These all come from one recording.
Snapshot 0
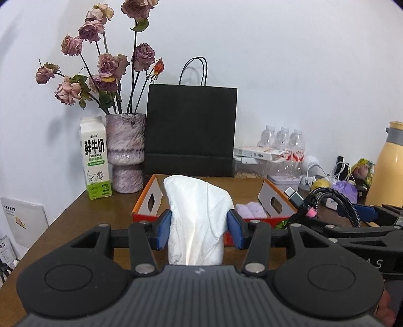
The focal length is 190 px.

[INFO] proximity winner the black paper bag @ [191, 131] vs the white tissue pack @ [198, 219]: The white tissue pack
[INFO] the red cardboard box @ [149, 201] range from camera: 0.406 m
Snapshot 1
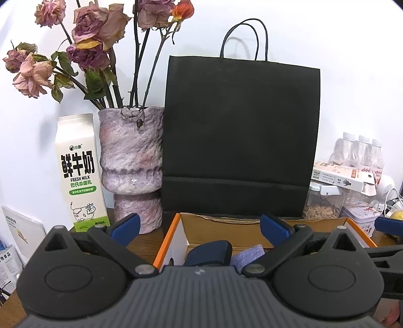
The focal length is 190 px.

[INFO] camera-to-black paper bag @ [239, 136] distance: 0.281 m
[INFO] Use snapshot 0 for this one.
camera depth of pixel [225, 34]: 0.538 m
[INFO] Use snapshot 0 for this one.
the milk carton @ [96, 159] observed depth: 0.462 m
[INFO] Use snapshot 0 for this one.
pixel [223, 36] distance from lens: 0.540 m
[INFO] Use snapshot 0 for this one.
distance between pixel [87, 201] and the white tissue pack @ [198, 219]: 0.458 m
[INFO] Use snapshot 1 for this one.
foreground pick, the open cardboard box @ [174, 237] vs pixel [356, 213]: The open cardboard box @ [174, 237]
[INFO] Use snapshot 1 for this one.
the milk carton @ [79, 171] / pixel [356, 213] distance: 0.554 m
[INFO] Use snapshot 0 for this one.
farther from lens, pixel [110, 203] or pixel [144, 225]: Pixel [110, 203]
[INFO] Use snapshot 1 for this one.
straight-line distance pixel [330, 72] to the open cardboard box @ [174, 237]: 0.484 m
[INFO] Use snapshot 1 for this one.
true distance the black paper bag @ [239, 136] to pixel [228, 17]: 0.287 m
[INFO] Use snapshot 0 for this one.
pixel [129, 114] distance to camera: 0.474 m
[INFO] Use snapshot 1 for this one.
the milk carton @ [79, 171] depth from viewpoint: 0.266 m
